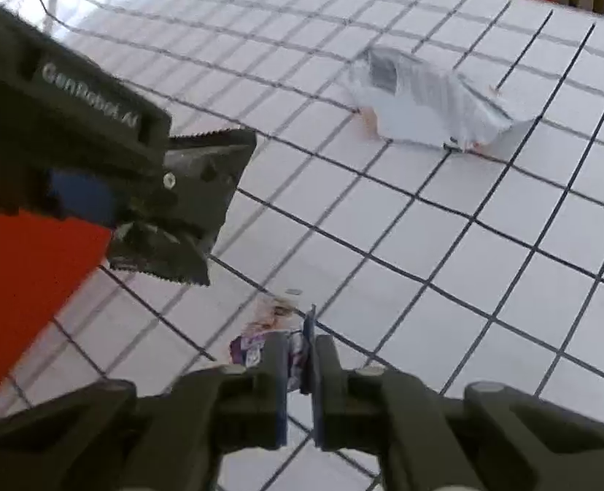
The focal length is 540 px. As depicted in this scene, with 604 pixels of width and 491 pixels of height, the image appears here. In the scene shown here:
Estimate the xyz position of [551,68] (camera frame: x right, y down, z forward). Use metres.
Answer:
(0.181, -0.126, 0.348)

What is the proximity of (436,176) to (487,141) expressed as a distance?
38mm

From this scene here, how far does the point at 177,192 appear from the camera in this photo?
0.657ft

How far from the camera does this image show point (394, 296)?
0.908 feet

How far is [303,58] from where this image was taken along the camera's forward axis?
0.426 metres

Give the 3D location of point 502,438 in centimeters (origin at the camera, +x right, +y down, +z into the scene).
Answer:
(2.9, 2.8, 7.2)

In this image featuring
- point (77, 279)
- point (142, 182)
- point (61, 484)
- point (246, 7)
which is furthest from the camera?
point (246, 7)

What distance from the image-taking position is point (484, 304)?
0.260m

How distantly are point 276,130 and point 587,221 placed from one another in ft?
0.716

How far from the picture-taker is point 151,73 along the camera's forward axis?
1.550 feet

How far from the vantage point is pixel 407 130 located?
13.16 inches

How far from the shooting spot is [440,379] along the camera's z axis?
9.59 inches

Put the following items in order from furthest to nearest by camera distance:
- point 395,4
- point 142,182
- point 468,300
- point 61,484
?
point 395,4
point 468,300
point 142,182
point 61,484

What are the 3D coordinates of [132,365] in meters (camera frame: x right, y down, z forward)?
(-0.095, 0.068, 0.290)

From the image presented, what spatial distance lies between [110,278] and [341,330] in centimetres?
15.5

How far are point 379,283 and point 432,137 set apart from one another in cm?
10.5

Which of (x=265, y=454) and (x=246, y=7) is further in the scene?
(x=246, y=7)

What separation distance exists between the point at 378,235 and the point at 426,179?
4.9 centimetres

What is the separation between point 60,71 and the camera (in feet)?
0.376

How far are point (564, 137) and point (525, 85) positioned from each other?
0.057 m

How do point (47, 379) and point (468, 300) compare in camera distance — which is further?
point (47, 379)

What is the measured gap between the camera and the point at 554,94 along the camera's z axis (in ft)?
1.094
